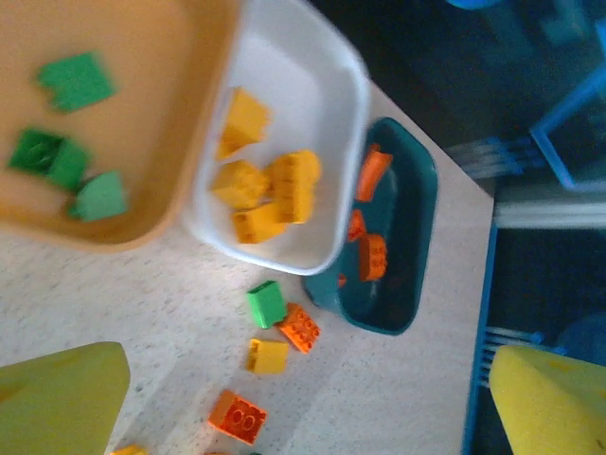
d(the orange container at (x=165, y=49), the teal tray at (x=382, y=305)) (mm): 383
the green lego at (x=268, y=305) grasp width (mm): 34
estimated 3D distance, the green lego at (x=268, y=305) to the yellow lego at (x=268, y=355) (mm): 51
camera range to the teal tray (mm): 490
